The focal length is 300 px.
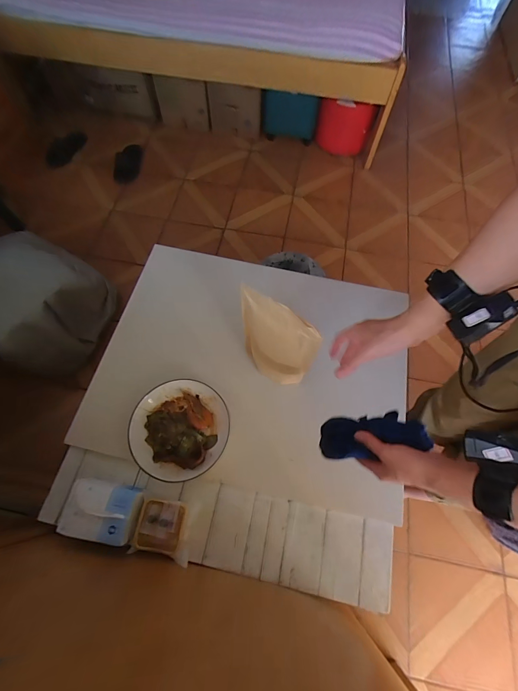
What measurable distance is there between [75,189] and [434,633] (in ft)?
7.183

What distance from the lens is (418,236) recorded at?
1.450 m

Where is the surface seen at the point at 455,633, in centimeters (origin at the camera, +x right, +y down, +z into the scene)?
(57.5, 84.2, 88.1)

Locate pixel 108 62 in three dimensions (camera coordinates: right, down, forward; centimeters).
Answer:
(-65.5, -123.2, 131.5)

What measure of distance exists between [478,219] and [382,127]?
63.7cm

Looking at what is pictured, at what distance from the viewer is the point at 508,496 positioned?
33.2cm

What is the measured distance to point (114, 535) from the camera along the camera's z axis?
0.535 m

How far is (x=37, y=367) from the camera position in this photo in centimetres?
101.3

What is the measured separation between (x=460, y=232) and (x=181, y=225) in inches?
51.91

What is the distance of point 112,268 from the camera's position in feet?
4.186

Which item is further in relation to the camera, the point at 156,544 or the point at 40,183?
the point at 40,183

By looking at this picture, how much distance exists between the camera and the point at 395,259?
141.4 cm

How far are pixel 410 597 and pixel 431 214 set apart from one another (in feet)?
5.220

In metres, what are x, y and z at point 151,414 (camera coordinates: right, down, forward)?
(-0.232, 0.148, 0.652)

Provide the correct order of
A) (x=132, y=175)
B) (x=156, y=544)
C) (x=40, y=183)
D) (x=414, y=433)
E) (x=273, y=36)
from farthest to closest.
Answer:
(x=132, y=175)
(x=40, y=183)
(x=273, y=36)
(x=156, y=544)
(x=414, y=433)

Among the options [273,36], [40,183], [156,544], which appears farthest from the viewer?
[40,183]

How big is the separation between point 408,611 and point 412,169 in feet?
6.214

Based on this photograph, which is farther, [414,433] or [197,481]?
[197,481]

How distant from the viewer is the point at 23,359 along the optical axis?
37.96 inches

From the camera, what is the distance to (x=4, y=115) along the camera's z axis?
1.316m

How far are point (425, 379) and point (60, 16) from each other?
1978 mm

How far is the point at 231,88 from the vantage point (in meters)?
1.363

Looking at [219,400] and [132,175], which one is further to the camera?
[132,175]
